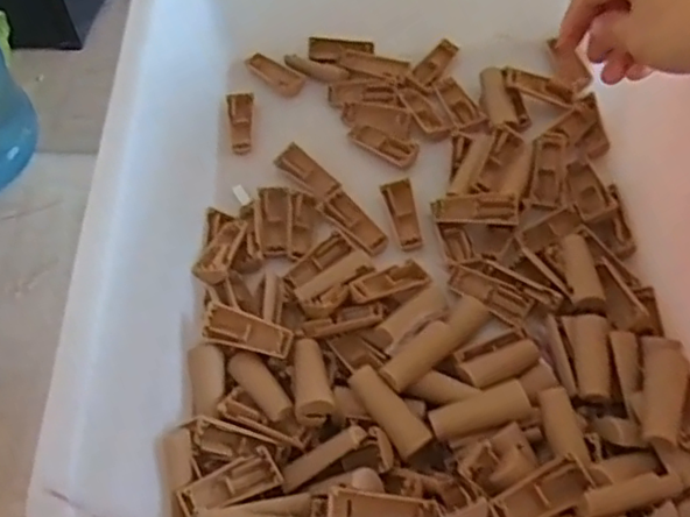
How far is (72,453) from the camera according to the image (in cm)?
28.5

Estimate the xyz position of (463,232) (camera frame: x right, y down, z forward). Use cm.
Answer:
(7.3, -1.6, 45.8)

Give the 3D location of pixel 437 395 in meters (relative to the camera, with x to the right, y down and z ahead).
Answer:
(0.049, 0.073, 0.393)

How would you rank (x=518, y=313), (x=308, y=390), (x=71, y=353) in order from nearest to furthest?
(x=71, y=353) → (x=308, y=390) → (x=518, y=313)

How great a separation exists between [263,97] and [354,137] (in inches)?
2.97

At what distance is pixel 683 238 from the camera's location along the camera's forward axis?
0.399 metres

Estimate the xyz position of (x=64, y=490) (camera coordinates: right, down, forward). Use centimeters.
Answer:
(-10.5, 8.7, 27.1)

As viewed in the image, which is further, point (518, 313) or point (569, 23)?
point (518, 313)

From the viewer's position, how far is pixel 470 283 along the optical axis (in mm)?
442

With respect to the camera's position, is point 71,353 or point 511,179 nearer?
point 71,353

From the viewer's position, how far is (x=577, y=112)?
504 millimetres

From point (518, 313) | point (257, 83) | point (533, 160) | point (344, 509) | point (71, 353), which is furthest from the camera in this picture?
point (257, 83)

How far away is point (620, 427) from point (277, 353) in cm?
17.8

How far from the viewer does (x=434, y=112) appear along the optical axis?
514mm

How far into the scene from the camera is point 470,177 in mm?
470

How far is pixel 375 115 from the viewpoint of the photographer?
0.515m

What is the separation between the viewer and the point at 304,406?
1.241ft

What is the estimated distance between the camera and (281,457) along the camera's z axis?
1.260 feet

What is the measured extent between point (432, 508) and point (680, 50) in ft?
0.750

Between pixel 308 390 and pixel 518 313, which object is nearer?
pixel 308 390

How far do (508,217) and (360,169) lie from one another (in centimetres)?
10.2

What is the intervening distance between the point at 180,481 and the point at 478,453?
147 millimetres

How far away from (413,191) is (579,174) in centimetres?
10.6
